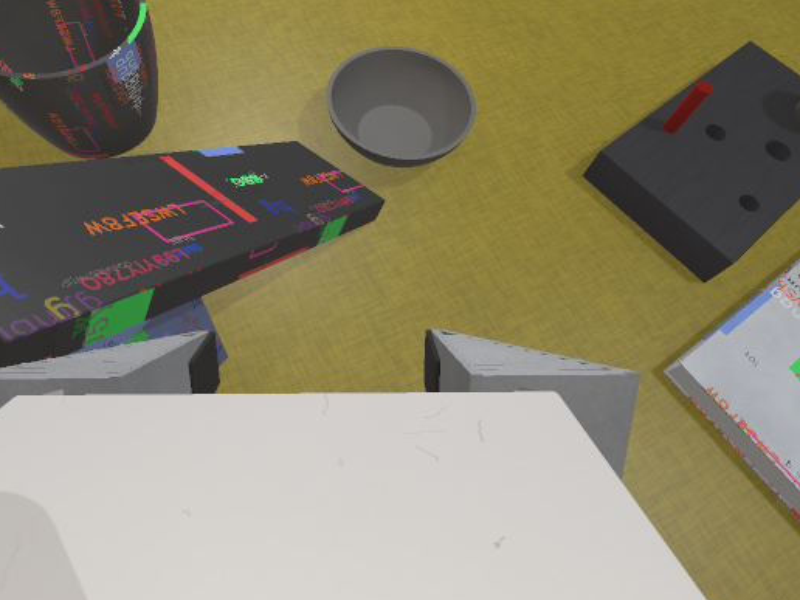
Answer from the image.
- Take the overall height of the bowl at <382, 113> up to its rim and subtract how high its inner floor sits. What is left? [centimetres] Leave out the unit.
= 3
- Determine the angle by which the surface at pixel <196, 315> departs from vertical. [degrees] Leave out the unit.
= 0
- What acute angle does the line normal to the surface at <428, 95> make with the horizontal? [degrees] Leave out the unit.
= 38
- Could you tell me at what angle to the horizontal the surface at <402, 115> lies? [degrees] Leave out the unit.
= 1
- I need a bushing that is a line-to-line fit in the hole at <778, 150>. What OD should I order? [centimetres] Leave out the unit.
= 2
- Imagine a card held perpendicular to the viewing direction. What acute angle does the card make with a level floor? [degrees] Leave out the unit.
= 26
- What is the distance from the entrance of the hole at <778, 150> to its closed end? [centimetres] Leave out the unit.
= 1
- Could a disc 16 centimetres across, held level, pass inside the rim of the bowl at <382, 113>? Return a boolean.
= False
